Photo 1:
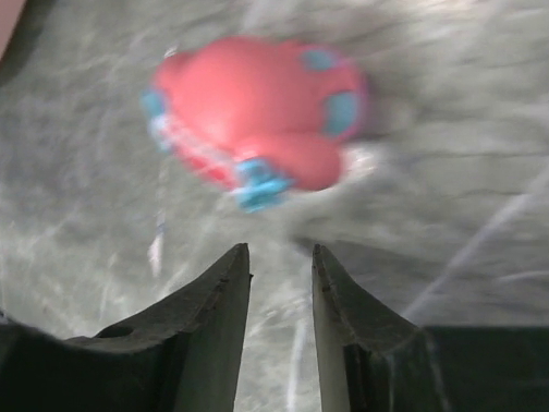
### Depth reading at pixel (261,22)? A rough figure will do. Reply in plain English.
I'd estimate 15 centimetres.

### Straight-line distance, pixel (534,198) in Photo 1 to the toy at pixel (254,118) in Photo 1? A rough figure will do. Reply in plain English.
Straight line: 8 centimetres.

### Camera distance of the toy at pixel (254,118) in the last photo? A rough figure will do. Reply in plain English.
Somewhere near 10 centimetres.

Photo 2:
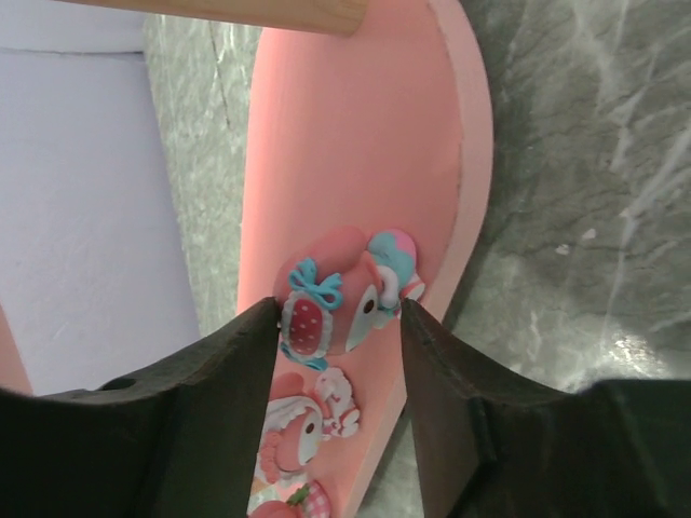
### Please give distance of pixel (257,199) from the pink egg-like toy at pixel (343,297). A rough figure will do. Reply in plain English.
About 17 centimetres.

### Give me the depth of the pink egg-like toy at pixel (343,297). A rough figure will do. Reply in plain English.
Roughly 14 centimetres from the viewpoint.

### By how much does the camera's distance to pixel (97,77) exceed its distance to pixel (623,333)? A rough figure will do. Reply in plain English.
47 centimetres behind.

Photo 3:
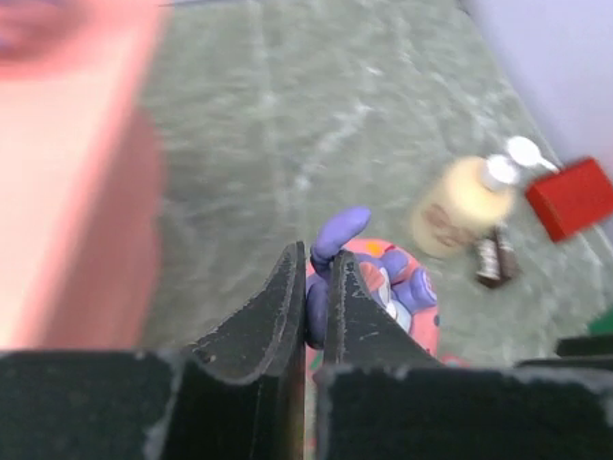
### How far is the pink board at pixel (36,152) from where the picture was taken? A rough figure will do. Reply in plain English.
I'd estimate 18 centimetres.

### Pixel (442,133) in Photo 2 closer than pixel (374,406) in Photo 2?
yes

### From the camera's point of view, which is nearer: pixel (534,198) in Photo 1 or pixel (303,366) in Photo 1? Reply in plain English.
Pixel (534,198) in Photo 1 is closest.

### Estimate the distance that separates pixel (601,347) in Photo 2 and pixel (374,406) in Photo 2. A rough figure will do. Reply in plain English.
I'd say 11 centimetres.

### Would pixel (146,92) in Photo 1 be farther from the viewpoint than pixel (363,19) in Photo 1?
yes

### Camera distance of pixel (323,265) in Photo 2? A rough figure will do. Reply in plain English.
The depth is 14 centimetres.

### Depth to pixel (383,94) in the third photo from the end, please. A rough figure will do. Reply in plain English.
It's roughly 13 centimetres from the lens.

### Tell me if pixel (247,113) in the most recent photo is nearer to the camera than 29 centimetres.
no

